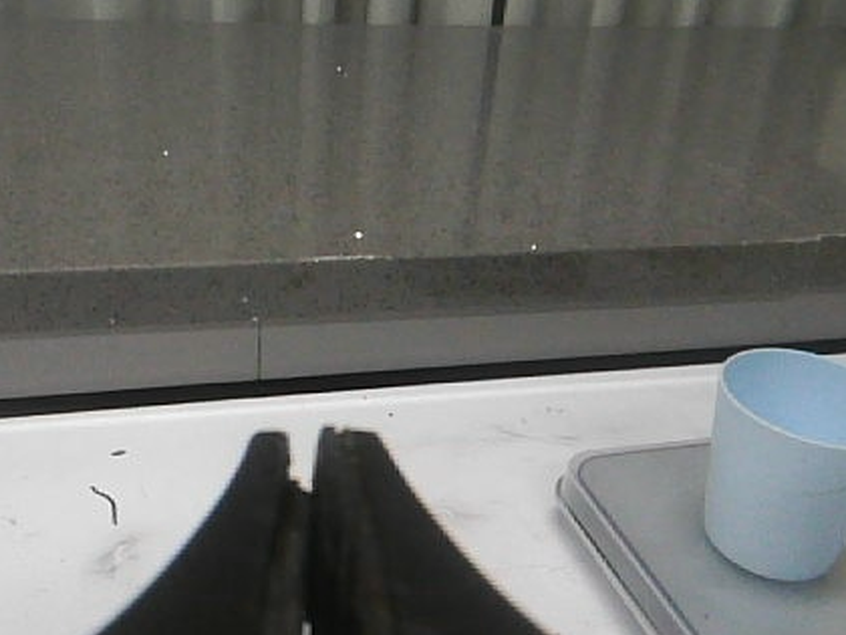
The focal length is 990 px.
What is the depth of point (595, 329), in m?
0.66
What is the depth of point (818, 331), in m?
0.71
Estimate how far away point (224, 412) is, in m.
0.61
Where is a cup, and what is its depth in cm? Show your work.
Position in the image: (786, 531)
Endpoints: (735, 561), (835, 361)
Size in pixels = √((835 − 735)² + (561 − 361)²) = 224 px
Actual size ≈ 10.2 cm
Distance = focal length × actual size ÷ size in pixels = 990 × 10.2 ÷ 224 = 45.1 cm
